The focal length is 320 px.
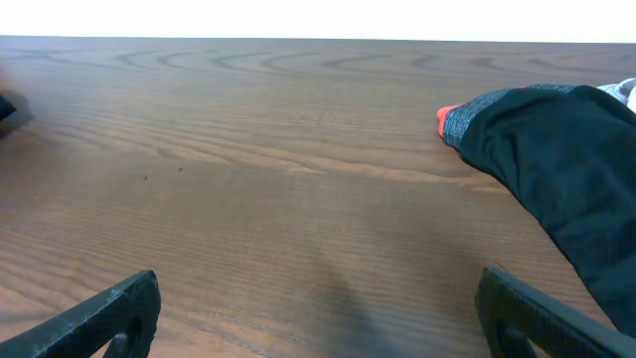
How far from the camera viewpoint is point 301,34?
592mm

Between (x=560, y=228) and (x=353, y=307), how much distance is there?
0.172 metres

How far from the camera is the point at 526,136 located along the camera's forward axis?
29.6cm

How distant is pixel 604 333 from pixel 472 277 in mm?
195

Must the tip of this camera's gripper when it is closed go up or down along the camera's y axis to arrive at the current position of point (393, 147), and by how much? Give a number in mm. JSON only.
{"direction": "up", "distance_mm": 67}

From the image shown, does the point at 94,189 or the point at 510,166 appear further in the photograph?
the point at 94,189

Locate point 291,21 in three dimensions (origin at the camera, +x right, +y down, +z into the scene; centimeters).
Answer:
(-4.2, -28.2, 58.1)

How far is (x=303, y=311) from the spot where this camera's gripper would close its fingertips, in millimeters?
148

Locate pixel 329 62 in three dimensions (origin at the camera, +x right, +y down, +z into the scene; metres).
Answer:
(0.023, -0.182, 0.509)

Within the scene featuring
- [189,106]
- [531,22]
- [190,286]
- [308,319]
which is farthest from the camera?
[531,22]

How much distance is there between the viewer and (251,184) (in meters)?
0.326

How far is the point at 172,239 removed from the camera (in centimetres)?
28.5

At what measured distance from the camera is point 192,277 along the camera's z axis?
0.256m

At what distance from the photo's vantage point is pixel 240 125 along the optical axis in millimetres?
401

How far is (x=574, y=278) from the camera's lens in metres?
0.231

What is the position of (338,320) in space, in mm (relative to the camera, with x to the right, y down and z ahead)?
(16, 99, 223)

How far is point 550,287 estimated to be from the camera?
8.98 inches

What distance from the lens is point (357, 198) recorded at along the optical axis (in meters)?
0.303

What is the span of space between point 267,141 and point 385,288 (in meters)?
0.213

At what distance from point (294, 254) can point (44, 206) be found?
0.270 m

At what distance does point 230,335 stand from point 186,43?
1.892ft

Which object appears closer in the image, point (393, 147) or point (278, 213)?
point (278, 213)

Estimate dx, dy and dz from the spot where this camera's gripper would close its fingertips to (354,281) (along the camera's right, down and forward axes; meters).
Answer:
(0.030, 0.044, 0.148)

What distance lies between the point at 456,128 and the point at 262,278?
0.240 meters

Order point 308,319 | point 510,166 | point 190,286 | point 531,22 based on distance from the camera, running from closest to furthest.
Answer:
point 308,319 → point 190,286 → point 510,166 → point 531,22

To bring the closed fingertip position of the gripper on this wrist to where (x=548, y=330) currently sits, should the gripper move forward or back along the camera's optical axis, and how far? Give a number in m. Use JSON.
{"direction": "back", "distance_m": 0.027}

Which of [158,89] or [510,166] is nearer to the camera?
[510,166]
